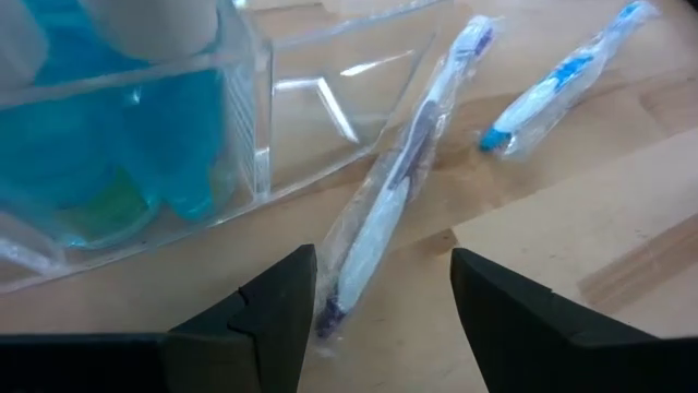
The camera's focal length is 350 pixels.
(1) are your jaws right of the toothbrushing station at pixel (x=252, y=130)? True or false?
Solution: true
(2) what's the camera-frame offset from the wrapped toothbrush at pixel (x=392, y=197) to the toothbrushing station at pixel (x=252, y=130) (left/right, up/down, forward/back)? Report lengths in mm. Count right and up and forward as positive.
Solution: -59, 28, 0
